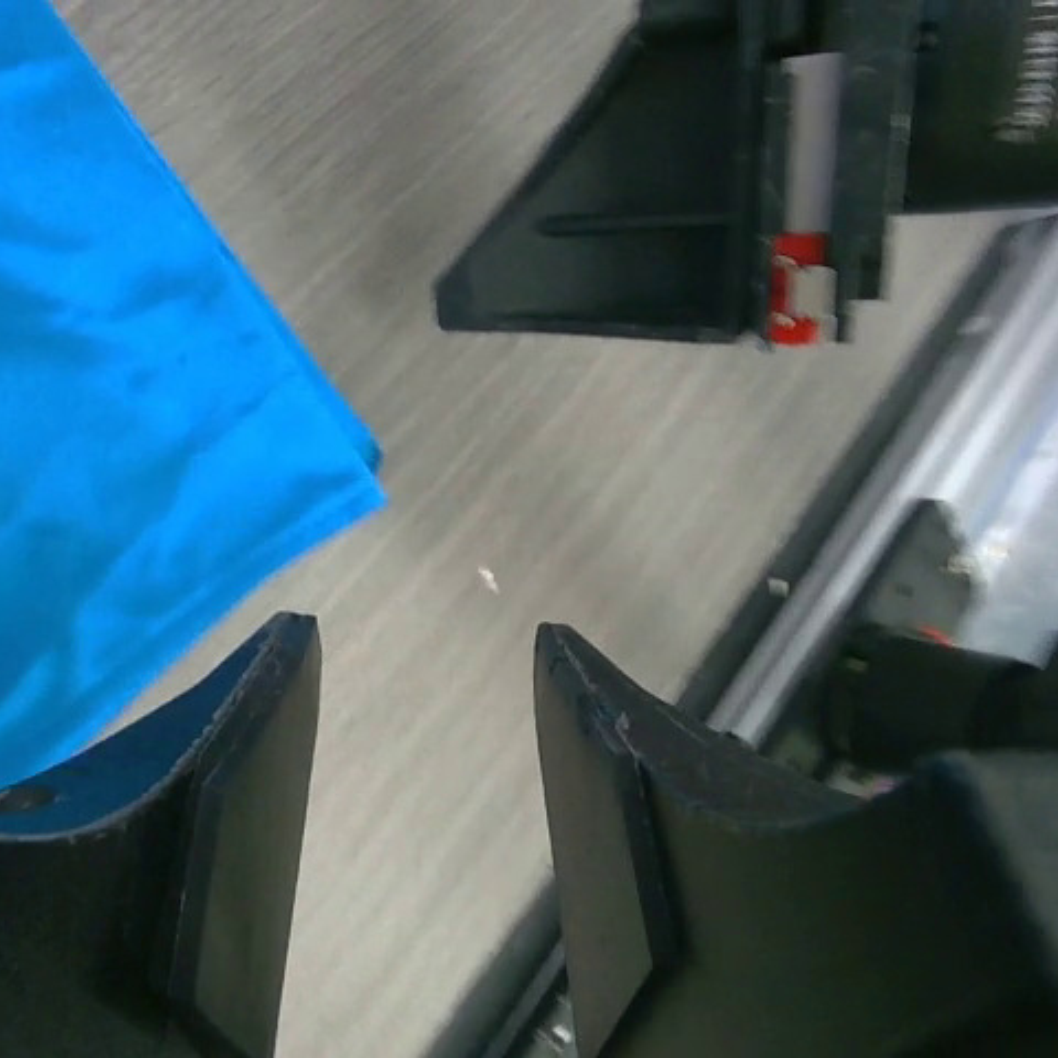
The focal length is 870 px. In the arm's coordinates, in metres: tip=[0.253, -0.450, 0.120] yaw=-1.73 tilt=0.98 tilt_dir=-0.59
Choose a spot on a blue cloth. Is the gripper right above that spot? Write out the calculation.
Blue cloth: at (36, 430)
Going straight down, the gripper lands at: (232, 593)
Offset right in the image ≈ -0.048 m
Offset up in the image ≈ 0.041 m
Image right, in the arm's axes = (cos(yaw), sin(yaw)) = (cos(-1.73), sin(-1.73)) = (-0.159, -0.987)
Image up, in the arm's axes = (-sin(yaw), cos(yaw)) = (0.987, -0.159)
Move = offset right × image right + offset up × image up = -0.048 × (-0.159, -0.987) + 0.041 × (0.987, -0.159) = (0.048, 0.041) m
New position = tip + move = (0.253, -0.450) + (0.048, 0.041) = (0.301, -0.409) m
Length of the move = √(0.048² + 0.041²) = 0.063 m
Lined up (within 0.02 m)? 0.063 ≥ 0.02, so no
